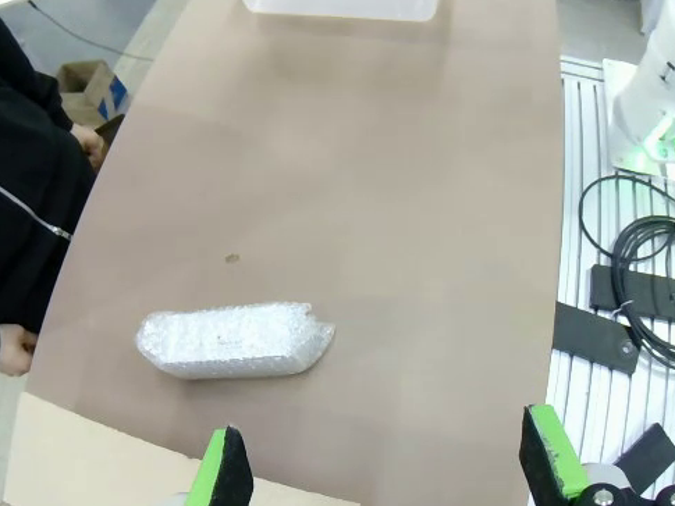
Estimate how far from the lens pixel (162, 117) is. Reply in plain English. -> The camera is 668 mm from pixel (162, 117).
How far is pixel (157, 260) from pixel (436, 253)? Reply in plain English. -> Estimated: 323 mm.
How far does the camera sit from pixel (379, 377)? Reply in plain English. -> About 489 mm from the camera.
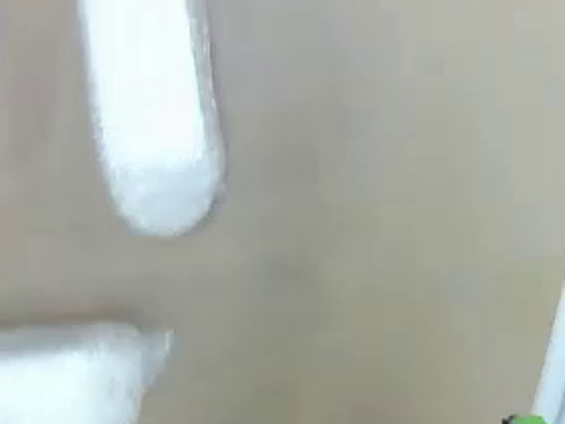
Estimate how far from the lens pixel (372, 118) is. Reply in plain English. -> The camera is 404 mm from pixel (372, 118).
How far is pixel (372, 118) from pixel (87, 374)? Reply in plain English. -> Estimated: 206 mm.
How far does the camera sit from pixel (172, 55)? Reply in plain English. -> About 321 mm from the camera.
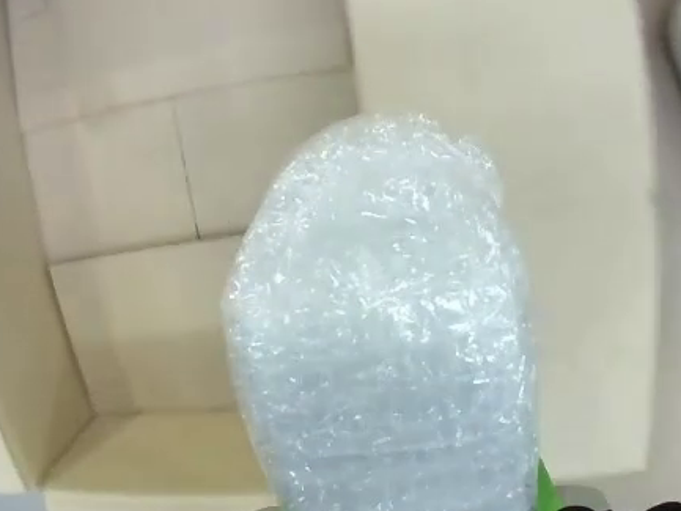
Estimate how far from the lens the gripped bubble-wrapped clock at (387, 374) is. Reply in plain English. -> The camera is 92 mm from the gripped bubble-wrapped clock at (387, 374).
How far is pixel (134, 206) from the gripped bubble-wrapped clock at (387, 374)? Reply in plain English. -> Estimated: 312 mm.
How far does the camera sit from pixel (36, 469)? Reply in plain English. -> About 327 mm from the camera.
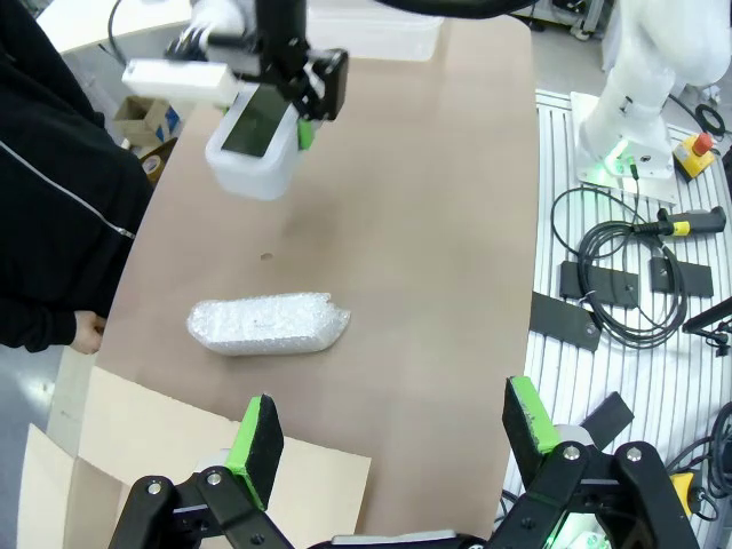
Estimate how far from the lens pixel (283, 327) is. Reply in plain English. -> The camera is 441 mm from pixel (283, 327).
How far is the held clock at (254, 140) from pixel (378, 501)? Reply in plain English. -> Estimated: 410 mm.
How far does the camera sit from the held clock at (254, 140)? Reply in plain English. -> About 331 mm from the camera.
